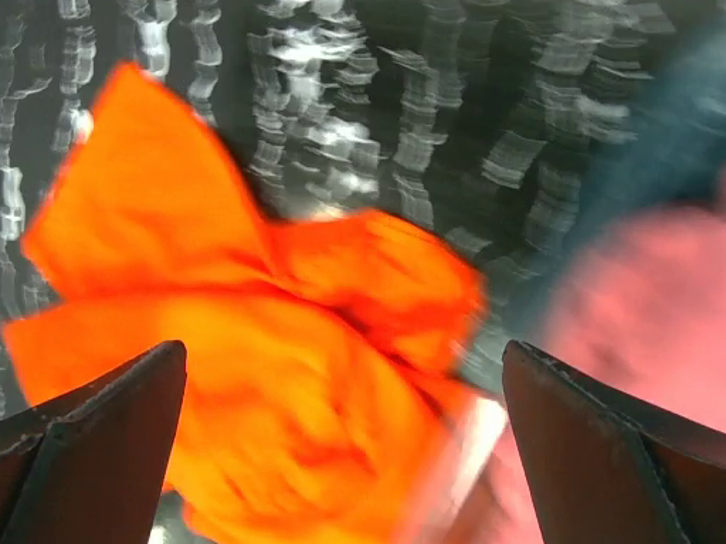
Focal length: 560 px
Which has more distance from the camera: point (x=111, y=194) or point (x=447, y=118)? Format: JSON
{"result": "point (x=111, y=194)"}
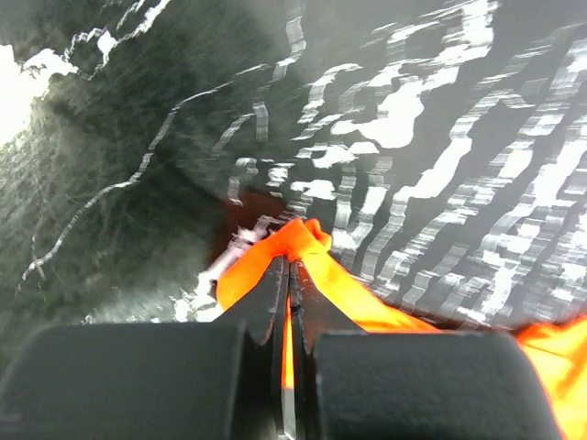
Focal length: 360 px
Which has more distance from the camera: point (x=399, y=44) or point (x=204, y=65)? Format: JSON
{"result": "point (x=399, y=44)"}
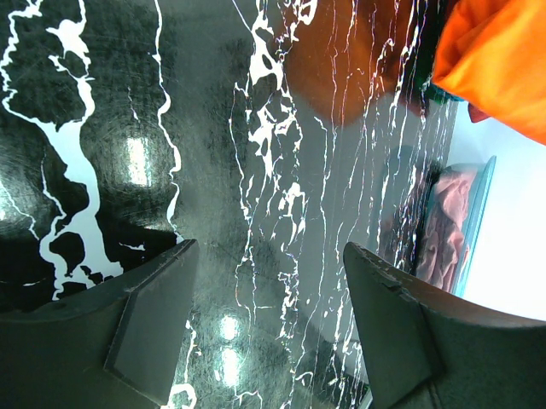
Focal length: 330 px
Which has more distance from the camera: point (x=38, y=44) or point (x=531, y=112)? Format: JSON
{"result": "point (x=531, y=112)"}
